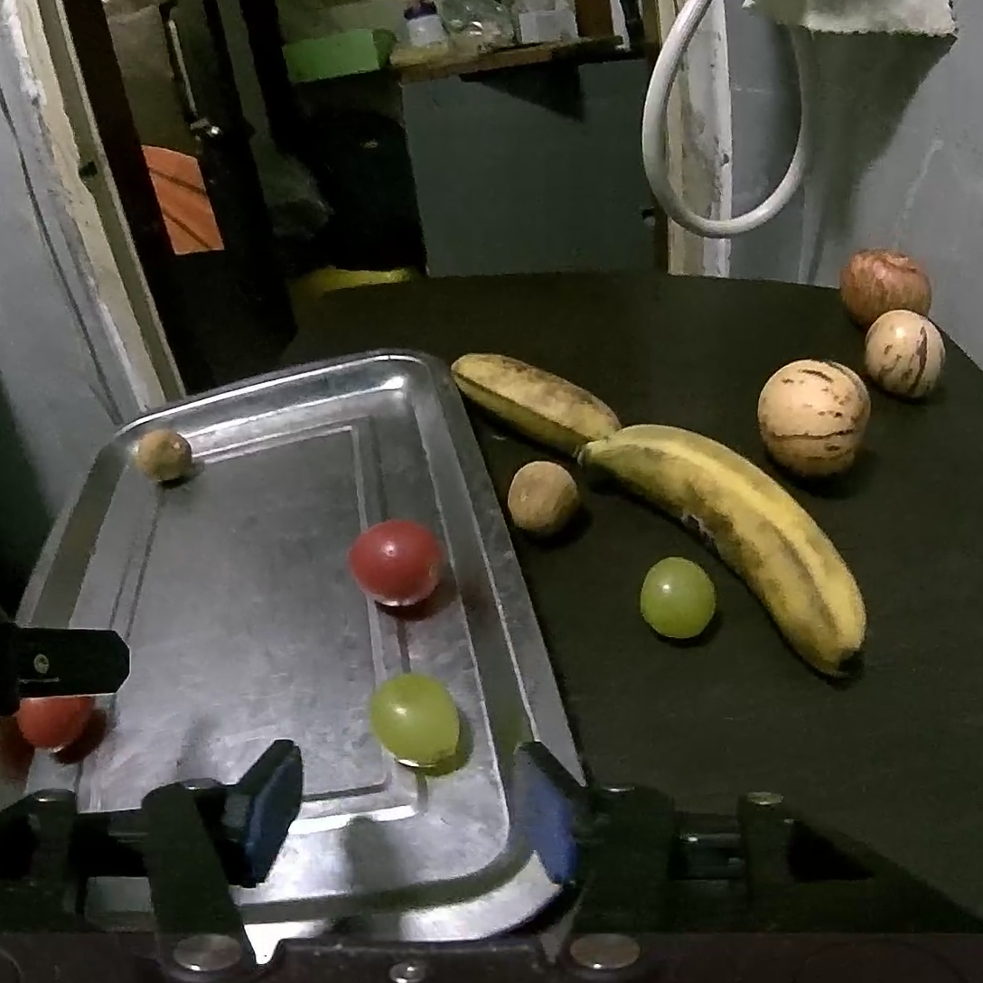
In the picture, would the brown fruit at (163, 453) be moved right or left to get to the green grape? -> Right.
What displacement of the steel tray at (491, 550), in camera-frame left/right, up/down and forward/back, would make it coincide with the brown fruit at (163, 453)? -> Left: 15.3 cm / up: 5.5 cm / forward: 8.3 cm.
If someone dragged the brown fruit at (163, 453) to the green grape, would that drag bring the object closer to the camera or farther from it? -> Closer.
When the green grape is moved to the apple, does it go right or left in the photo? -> Right.
